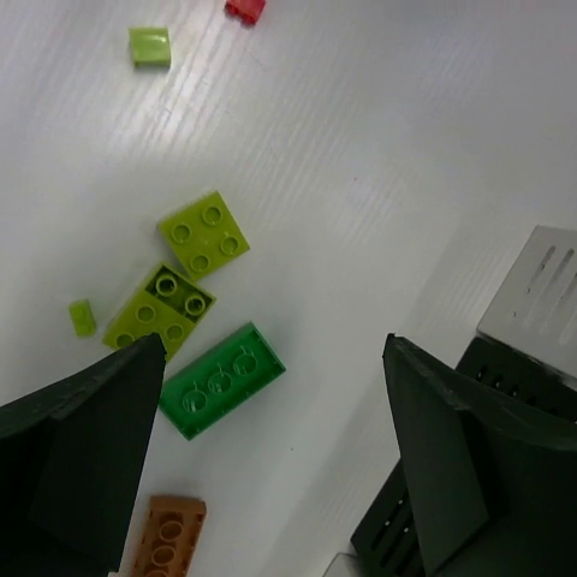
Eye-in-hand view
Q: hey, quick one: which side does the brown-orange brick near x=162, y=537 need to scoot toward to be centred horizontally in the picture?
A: Right.
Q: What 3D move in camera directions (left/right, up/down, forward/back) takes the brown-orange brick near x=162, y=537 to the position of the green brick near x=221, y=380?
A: Right 34 mm, up 89 mm, back 9 mm.
